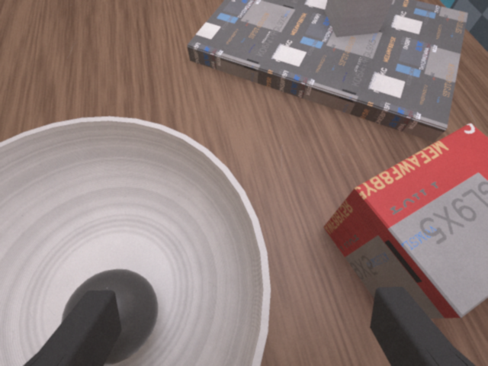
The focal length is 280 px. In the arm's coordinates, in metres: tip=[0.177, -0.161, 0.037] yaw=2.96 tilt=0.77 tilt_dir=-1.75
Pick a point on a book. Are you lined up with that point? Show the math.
Book: at (343, 69)
Going straight down, the gripper lands at: (246, 312)
Gap right in the picture ~ 0.082 m
Gap up in the picture ~ 0.180 m
Picture right, in the arm's axes = (cos(yaw), sin(yaw)) = (cos(2.96), sin(2.96)) = (-0.984, 0.181)
Picture up, in the arm's axes = (-sin(yaw), cos(yaw)) = (-0.181, -0.984)
Move = gap right * picture right + gap up * picture up = 0.082 * (-0.984, 0.181) + 0.180 * (-0.181, -0.984) = (-0.113, -0.162) m
Goal = tip + move = (0.177, -0.161) + (-0.113, -0.162) = (0.064, -0.323) m
Distance to move = sqrt((-0.113)**2 + (-0.162)**2) = 0.198 m
Lined up (within 0.02 m)? 0.198 >= 0.02, so no
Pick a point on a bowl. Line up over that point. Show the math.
Bowl: at (135, 223)
Going straight down, the gripper lands at: (246, 312)
Gap right in the picture ~ -0.071 m
Gap up in the picture ~ 0.055 m
Picture right, in the arm's axes = (cos(yaw), sin(yaw)) = (cos(2.96), sin(2.96)) = (-0.984, 0.181)
Picture up, in the arm's axes = (-sin(yaw), cos(yaw)) = (-0.181, -0.984)
Move = gap right * picture right + gap up * picture up = -0.071 * (-0.984, 0.181) + 0.055 * (-0.181, -0.984) = (0.060, -0.067) m
Goal = tip + move = (0.177, -0.161) + (0.060, -0.067) = (0.237, -0.228) m
Distance to move = sqrt(0.060**2 + (-0.067)**2) = 0.090 m
Lined up before the move (within 0.02 m)? 0.090 >= 0.02, so no
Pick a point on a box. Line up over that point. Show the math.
Box: at (423, 226)
Going straight down, the gripper lands at: (246, 312)
Gap right in the picture ~ 0.077 m
Gap up in the picture ~ 0.033 m
Picture right, in the arm's axes = (cos(yaw), sin(yaw)) = (cos(2.96), sin(2.96)) = (-0.984, 0.181)
Picture up, in the arm's axes = (-sin(yaw), cos(yaw)) = (-0.181, -0.984)
Move = gap right * picture right + gap up * picture up = 0.077 * (-0.984, 0.181) + 0.033 * (-0.181, -0.984) = (-0.082, -0.019) m
Goal = tip + move = (0.177, -0.161) + (-0.082, -0.019) = (0.095, -0.180) m
Distance to move = sqrt((-0.082)**2 + (-0.019)**2) = 0.084 m
Lined up before the move (within 0.02 m)? 0.084 >= 0.02, so no
